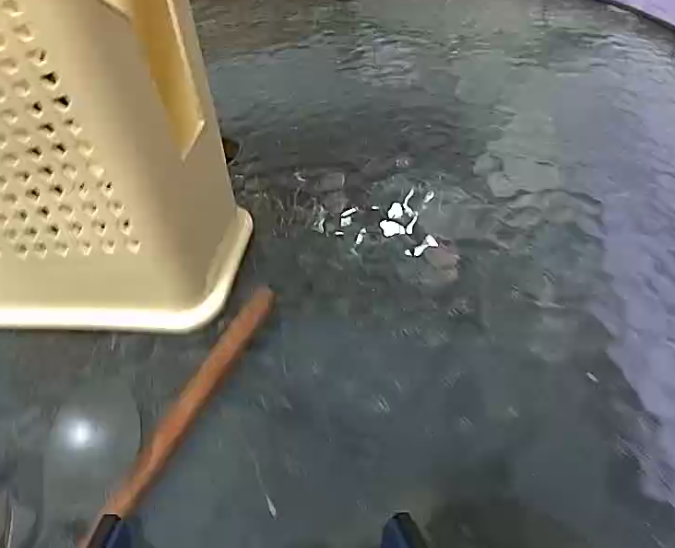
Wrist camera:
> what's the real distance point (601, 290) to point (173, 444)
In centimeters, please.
15.0 cm
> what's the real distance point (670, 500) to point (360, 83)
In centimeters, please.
25.8 cm
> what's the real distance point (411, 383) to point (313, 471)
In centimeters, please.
3.9 cm
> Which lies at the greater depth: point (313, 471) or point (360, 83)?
point (360, 83)
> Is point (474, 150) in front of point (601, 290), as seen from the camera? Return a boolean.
false
